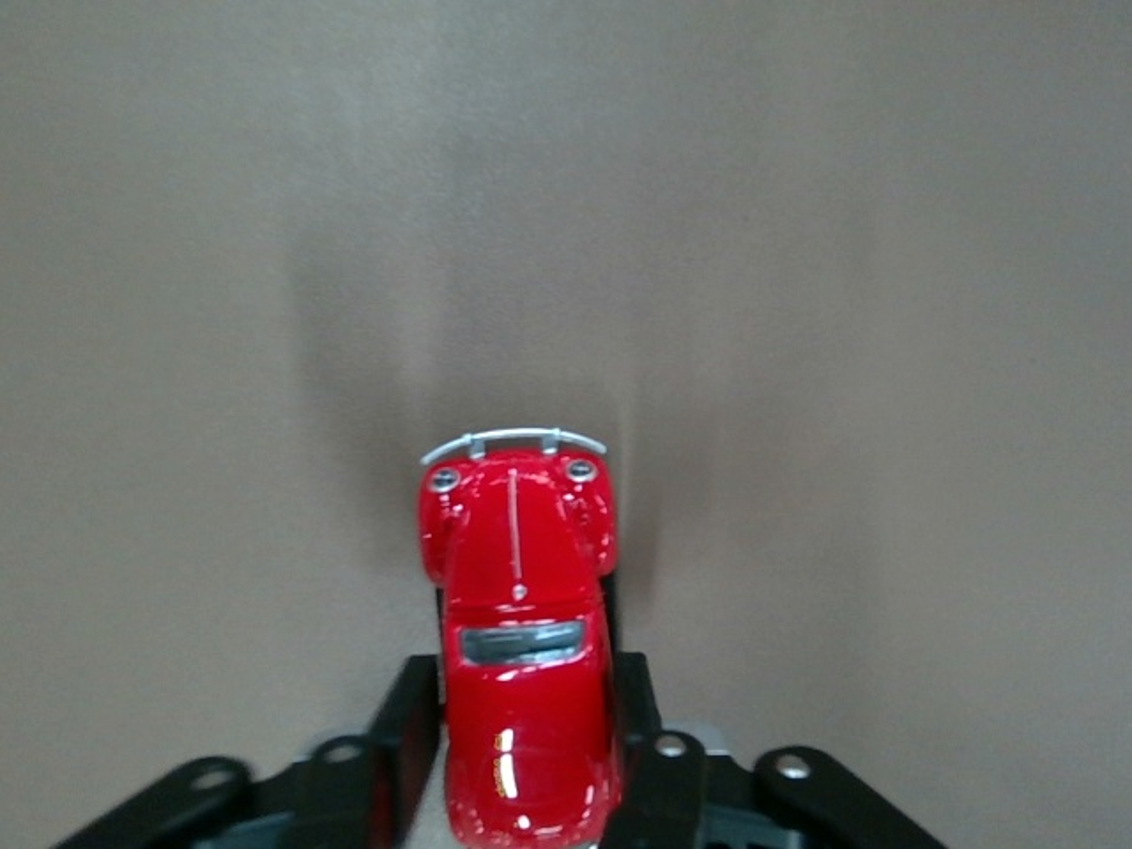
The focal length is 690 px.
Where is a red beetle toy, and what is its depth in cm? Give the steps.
Pixel: (517, 520)
Edge pixels: (443, 640), (609, 636)
Size in the image = sqrt((609 - 443)^2 + (640 - 636)^2) = 166 px
Actual size: about 3.5 cm
Depth = focal length * actual size / size in the image = 690 * 3.5 / 166 = 14.5 cm
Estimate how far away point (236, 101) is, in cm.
15.6
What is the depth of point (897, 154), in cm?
16.6
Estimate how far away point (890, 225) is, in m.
0.17
